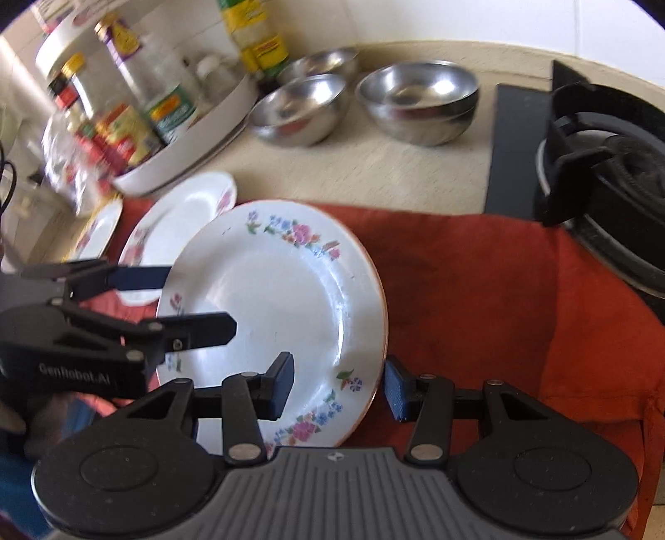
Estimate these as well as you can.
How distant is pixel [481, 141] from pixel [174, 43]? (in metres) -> 0.632 metres
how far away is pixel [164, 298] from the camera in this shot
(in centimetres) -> 20.5 centimetres
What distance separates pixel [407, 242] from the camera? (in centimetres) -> 20.9 centimetres
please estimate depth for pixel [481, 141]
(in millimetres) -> 245 millimetres
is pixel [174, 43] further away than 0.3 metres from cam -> Yep
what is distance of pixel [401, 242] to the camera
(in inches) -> 8.3 inches
